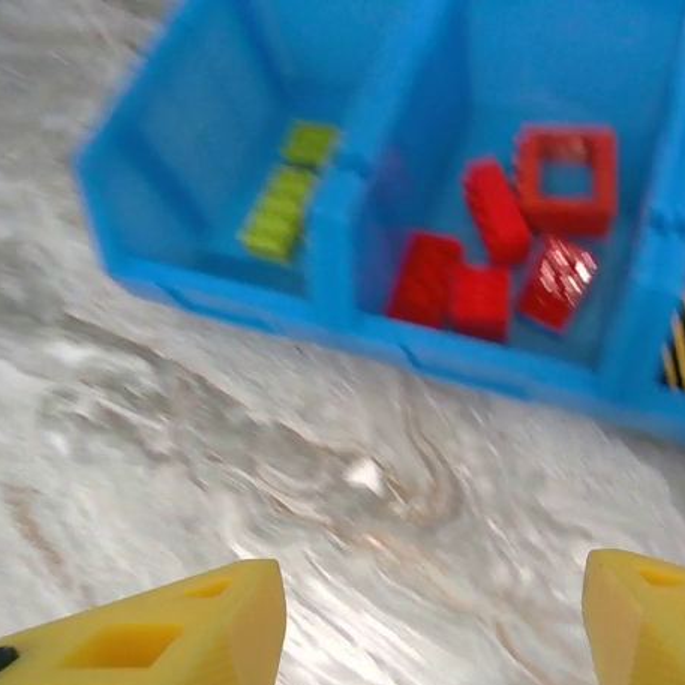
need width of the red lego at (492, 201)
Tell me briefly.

To grasp the red lego at (492, 201), the gripper must open about 28 mm.

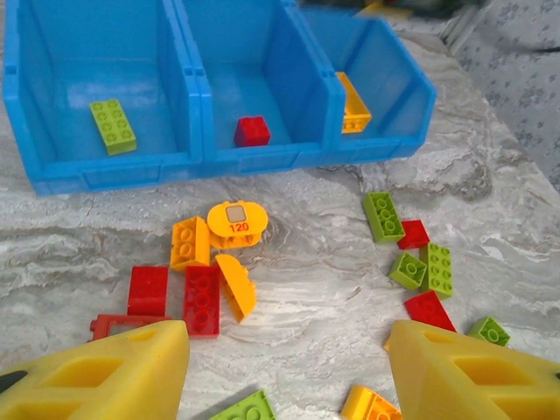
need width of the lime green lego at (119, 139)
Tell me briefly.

To grasp the lime green lego at (119, 139), the gripper must open about 31 mm.

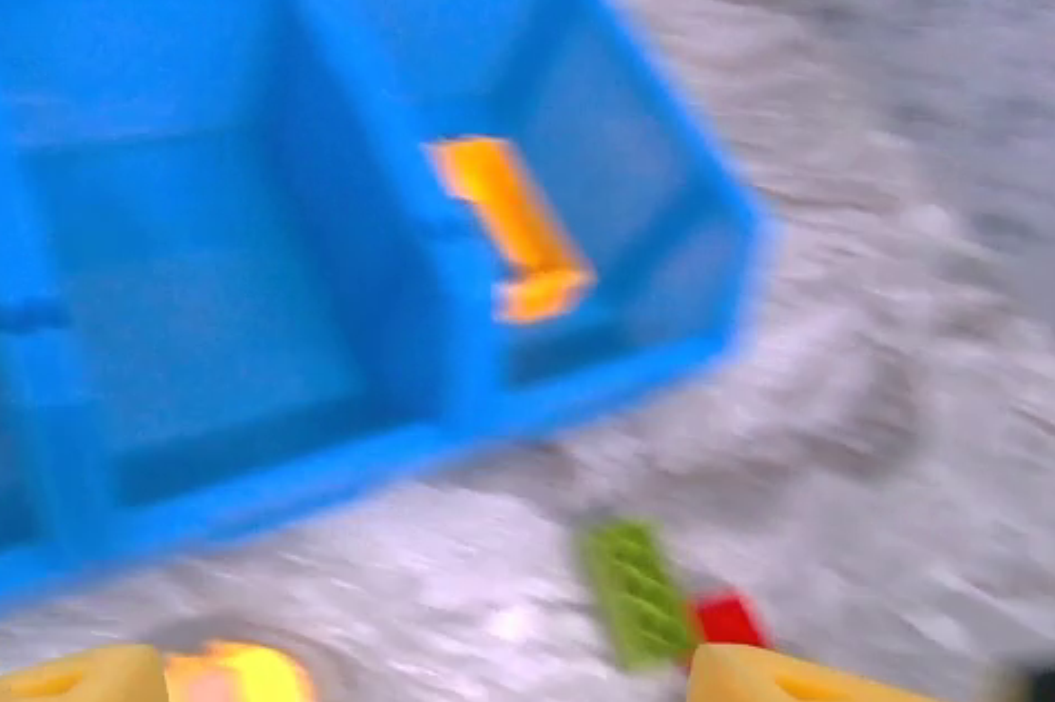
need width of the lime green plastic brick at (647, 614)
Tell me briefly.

To grasp the lime green plastic brick at (647, 614), the gripper must open about 35 mm.

